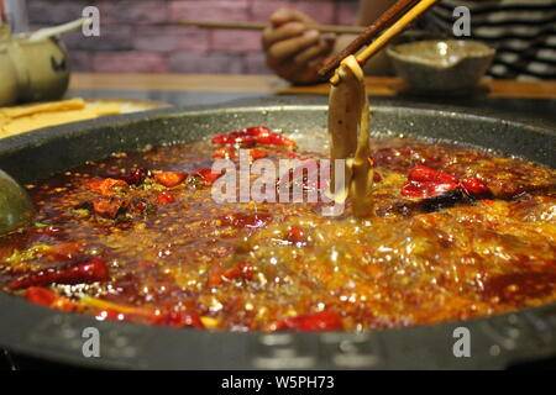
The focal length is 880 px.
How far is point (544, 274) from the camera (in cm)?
56.7
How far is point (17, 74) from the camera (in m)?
0.920
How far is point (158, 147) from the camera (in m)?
0.772
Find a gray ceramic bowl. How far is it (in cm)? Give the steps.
Position in the image: (441, 64)
Edges: (393, 63), (489, 66)
Size in the image = √((489 − 393)² + (66 − 63)²) = 96 px
Actual size ≈ 10.5 cm
Depth = focal length × actual size / size in the image = 880 × 10.5 / 96 = 96.2 cm
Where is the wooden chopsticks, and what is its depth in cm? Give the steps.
Position in the image: (263, 26)
Edges: (179, 24), (365, 29)
Size in the image = √((365 − 179)² + (29 − 24)²) = 186 px
Actual size ≈ 21.3 cm
Depth = focal length × actual size / size in the image = 880 × 21.3 / 186 = 100.8 cm
